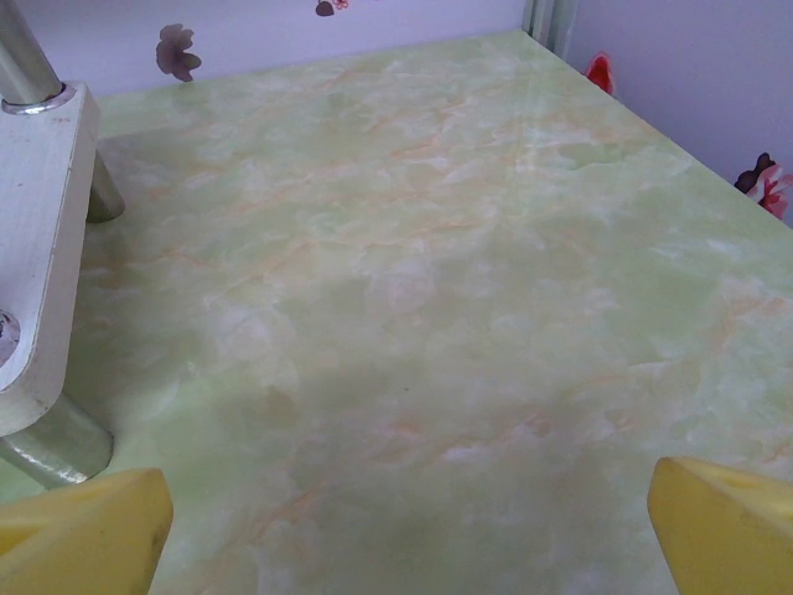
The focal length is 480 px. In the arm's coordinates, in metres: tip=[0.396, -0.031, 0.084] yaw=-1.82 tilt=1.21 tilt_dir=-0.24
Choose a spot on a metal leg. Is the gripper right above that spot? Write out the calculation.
Metal leg: at (65, 449)
Spot straight below the gripper: (417, 587)
Error right in the picture ≈ -0.114 m
Error up in the picture ≈ 0.036 m
Picture right, in the arm's axes = (cos(yaw), sin(yaw)) = (cos(-1.82), sin(-1.82)) = (-0.247, -0.969)
Picture up, in the arm's axes = (-sin(yaw), cos(yaw)) = (0.969, -0.247)
Move = error right × picture right + error up × picture up = -0.114 × (-0.247, -0.969) + 0.036 × (0.969, -0.247) = (0.063, 0.102) m
Target = tip + move = (0.396, -0.031) + (0.063, 0.102) = (0.459, 0.071) m
Distance to move = √(0.063² + 0.102²) = 0.120 m
Lined up (within 0.02 m)? 0.120 ≥ 0.02, so no
